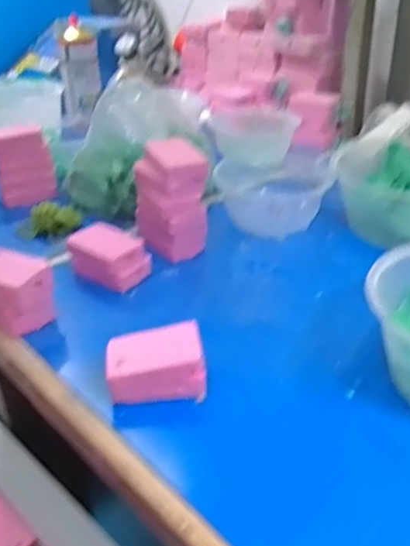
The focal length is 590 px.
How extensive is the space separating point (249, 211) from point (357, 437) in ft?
1.087

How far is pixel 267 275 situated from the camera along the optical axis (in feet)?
1.954

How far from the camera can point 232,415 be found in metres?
0.437

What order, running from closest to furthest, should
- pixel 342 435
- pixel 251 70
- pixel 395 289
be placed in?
pixel 342 435 < pixel 395 289 < pixel 251 70

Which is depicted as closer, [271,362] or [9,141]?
[271,362]

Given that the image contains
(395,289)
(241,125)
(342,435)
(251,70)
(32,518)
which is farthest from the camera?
(251,70)

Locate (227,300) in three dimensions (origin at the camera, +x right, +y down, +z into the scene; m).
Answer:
(0.021, 0.025, 0.558)

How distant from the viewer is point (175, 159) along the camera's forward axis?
0.572 metres

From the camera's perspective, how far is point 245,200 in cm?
71.0

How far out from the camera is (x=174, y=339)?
448 mm

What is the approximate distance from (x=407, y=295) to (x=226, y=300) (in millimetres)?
164

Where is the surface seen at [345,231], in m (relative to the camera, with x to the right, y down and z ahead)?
(0.154, -0.045, 0.647)

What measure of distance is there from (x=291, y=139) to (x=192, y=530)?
646 millimetres

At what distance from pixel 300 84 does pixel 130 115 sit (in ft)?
1.108

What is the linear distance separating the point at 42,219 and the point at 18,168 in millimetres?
117

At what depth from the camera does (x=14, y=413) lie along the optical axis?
0.634m

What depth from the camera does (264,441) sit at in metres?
0.429

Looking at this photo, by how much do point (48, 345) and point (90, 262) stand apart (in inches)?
4.46

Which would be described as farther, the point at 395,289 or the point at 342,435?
the point at 395,289

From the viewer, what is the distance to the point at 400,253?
1.550ft

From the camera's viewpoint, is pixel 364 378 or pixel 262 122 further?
pixel 262 122

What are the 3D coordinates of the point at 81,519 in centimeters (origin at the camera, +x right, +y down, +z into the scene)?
(-13.7, 27.4, 66.1)

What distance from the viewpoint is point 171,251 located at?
611 mm
